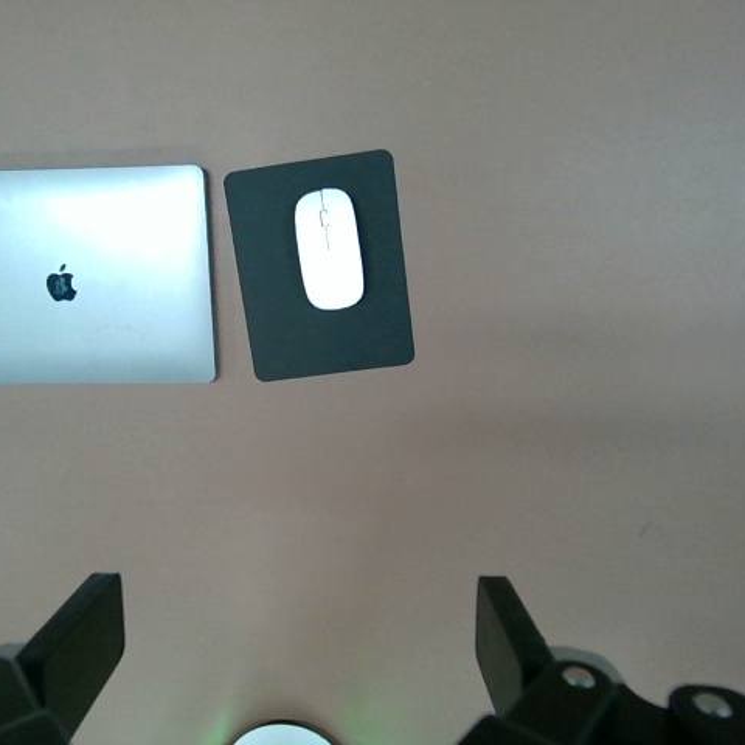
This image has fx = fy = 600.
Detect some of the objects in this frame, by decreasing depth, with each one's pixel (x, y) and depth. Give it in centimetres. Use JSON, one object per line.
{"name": "black mouse pad", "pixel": [289, 337], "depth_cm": 60.6}
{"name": "white computer mouse", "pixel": [328, 241], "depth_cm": 57.1}

